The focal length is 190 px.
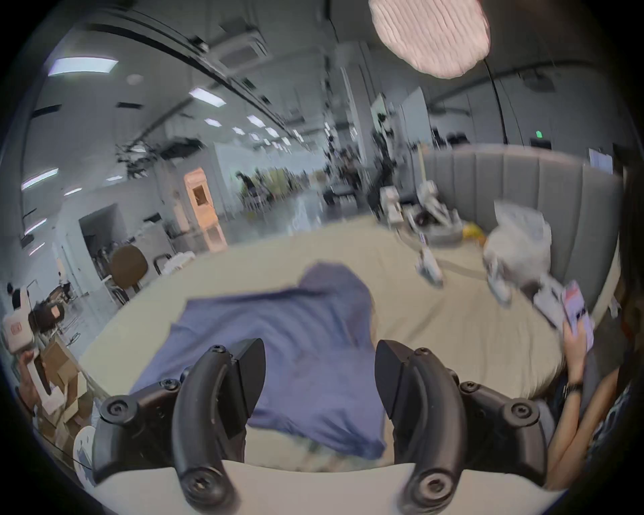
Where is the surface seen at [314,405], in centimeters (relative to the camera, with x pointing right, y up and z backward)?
(-1.3, -25.3, -26.4)

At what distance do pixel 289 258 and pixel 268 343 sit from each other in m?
0.467

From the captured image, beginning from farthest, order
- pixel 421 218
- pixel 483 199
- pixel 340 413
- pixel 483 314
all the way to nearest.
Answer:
pixel 421 218 > pixel 483 199 > pixel 483 314 > pixel 340 413

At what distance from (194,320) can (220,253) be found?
2.326 ft

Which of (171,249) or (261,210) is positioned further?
(261,210)

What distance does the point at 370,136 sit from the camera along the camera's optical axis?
500.5 centimetres

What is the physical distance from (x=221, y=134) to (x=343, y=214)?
651.6cm

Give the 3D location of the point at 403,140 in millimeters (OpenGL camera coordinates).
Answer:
(1546, 2222, -2973)

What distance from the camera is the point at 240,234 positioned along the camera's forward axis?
392.2 centimetres

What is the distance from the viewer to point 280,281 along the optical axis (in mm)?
663

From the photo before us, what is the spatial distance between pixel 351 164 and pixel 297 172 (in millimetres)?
3783

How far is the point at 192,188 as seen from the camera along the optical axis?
6.318m

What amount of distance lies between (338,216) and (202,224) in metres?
6.416

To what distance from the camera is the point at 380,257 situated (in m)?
0.671

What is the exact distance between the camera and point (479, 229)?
0.621 metres

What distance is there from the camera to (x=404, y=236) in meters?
0.787

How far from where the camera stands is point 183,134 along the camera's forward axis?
5.001 meters

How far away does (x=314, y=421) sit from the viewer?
23.5 centimetres

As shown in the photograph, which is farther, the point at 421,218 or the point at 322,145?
the point at 322,145

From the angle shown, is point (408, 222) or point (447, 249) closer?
point (447, 249)

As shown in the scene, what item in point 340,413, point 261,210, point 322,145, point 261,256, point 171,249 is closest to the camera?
point 340,413

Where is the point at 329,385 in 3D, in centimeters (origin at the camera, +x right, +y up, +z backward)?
(1.3, -23.2, -29.6)

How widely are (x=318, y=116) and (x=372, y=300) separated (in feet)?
27.037
